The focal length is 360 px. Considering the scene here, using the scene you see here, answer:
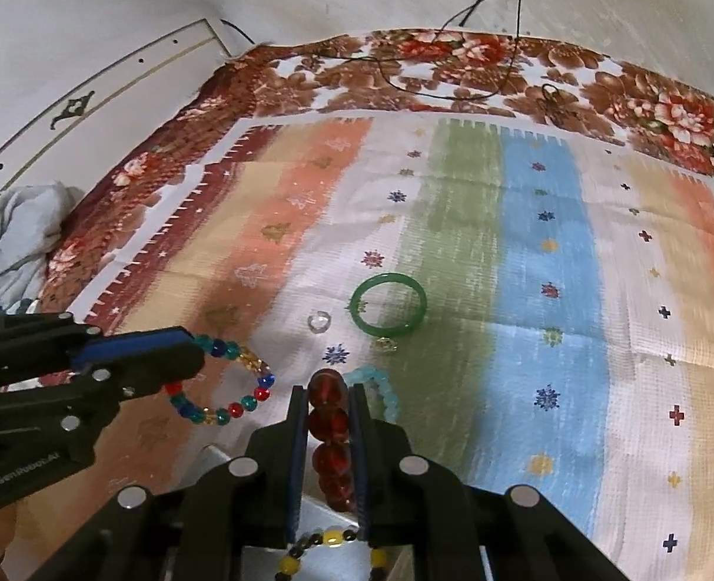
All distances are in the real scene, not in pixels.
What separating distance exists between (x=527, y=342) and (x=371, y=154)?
14.53 inches

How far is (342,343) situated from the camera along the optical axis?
0.329 m

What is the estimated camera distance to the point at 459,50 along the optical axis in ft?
2.463

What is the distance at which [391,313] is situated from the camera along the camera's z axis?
0.344 metres

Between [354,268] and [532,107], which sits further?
[532,107]

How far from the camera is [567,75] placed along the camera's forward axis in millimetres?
627

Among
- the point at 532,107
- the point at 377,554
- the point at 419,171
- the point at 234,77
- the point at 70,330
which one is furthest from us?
the point at 234,77

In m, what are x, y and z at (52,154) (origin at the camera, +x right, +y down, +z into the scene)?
(-0.711, -0.343, 0.585)

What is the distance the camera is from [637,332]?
0.280 m

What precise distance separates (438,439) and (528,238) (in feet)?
0.823

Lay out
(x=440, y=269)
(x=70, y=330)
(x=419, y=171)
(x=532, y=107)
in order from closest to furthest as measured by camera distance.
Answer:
(x=70, y=330) → (x=440, y=269) → (x=419, y=171) → (x=532, y=107)

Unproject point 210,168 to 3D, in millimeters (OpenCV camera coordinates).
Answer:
(-261, -225, 591)

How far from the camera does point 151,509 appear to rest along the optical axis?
59mm

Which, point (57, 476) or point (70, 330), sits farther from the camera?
point (70, 330)

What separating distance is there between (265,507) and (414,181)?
1.512 feet

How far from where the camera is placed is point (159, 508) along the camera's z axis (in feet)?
0.204

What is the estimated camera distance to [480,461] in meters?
0.241

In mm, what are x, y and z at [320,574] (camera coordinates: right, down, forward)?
(-22, 201, 197)

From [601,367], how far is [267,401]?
0.304 meters

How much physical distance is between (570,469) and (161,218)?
0.626 meters

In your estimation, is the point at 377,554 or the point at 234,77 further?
the point at 234,77

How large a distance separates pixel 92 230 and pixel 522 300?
69.6 cm

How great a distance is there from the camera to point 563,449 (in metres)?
0.232
